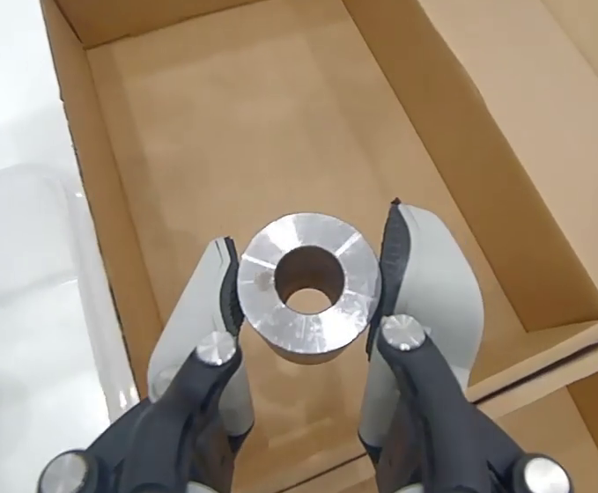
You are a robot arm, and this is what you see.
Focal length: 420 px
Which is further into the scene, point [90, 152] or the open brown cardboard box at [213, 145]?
the open brown cardboard box at [213, 145]

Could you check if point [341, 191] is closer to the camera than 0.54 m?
yep

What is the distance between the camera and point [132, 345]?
approx. 18.1 cm

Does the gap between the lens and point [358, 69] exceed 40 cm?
nope

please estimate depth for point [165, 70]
approx. 30.5 cm

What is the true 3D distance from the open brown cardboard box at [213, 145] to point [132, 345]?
approx. 15.2 cm

